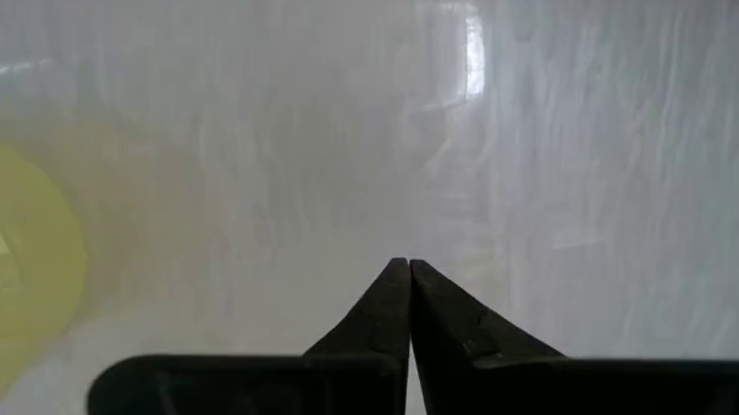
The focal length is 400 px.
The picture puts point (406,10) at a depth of 15.3cm.
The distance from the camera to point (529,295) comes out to 18.1cm.
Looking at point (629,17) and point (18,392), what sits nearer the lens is point (629,17).
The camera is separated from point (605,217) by 17.3cm.
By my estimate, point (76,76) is 15.6cm from the camera.
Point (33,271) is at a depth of 17.4cm.
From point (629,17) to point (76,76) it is 22.1cm.
